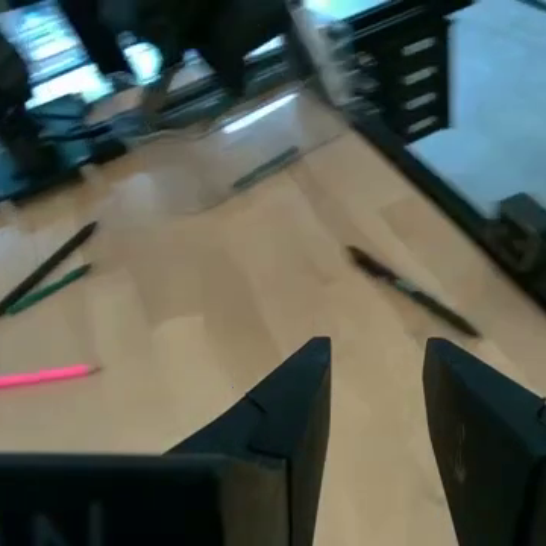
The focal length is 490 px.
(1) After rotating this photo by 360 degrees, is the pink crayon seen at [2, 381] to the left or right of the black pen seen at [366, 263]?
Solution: left
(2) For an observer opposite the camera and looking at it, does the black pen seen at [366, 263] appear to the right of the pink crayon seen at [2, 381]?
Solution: no
